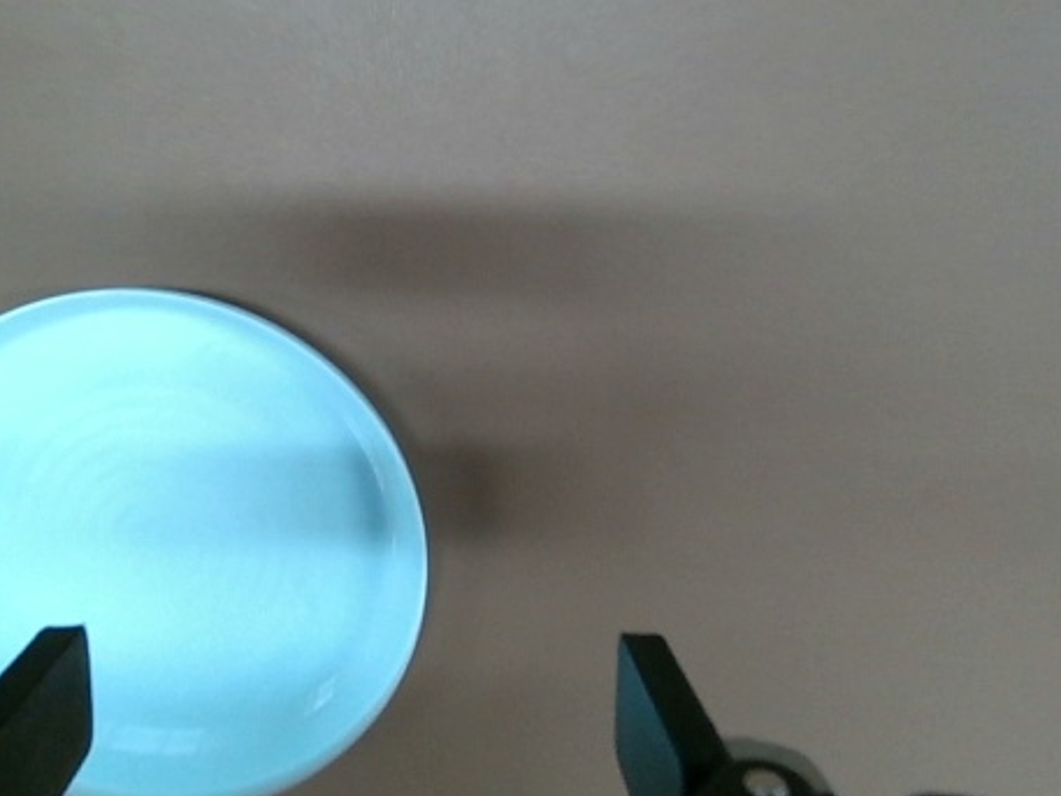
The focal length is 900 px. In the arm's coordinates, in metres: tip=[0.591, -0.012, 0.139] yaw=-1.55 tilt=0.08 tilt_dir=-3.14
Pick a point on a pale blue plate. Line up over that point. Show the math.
Pale blue plate: pixel (140, 465)
Spot straight below the gripper: (385, 430)
Offset right in the picture ≈ -0.082 m
Offset up in the picture ≈ -0.012 m
Picture right, in the arm's axes = (cos(yaw), sin(yaw)) = (cos(-1.55), sin(-1.55)) = (0.021, -1.000)
Picture up, in the arm's axes = (-sin(yaw), cos(yaw)) = (1.000, 0.021)
Move = offset right * picture right + offset up * picture up = -0.082 * (0.021, -1.000) + (-0.012) * (1.000, 0.021) = (-0.014, 0.082) m
New position = tip + move = (0.591, -0.012) + (-0.014, 0.082) = (0.577, 0.070) m
Length of the move = sqrt((-0.014)^2 + 0.082^2) = 0.083 m
Lined up before the move (within 0.02 m)? 0.083 >= 0.02, so no
